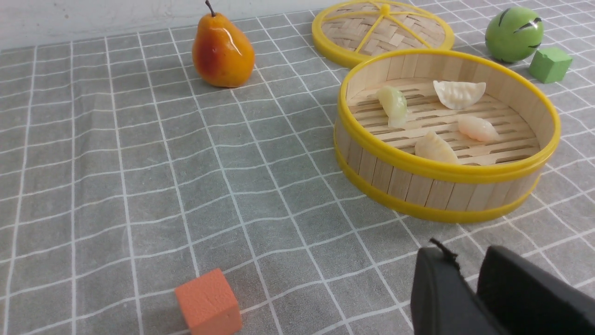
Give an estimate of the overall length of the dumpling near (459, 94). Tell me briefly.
Physically, the dumpling near (459, 94) is about 49 millimetres in length.
